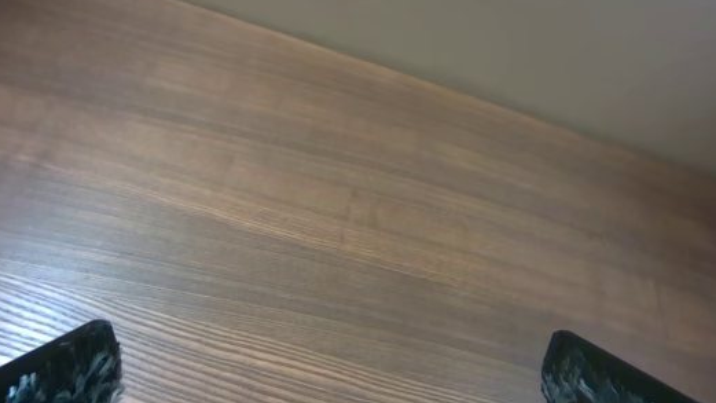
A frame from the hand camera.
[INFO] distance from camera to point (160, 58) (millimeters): 632
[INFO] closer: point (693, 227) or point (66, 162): point (66, 162)
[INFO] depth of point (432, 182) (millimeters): 661
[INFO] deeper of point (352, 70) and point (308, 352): point (352, 70)
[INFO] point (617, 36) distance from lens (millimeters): 699
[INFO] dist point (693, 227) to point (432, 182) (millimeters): 493
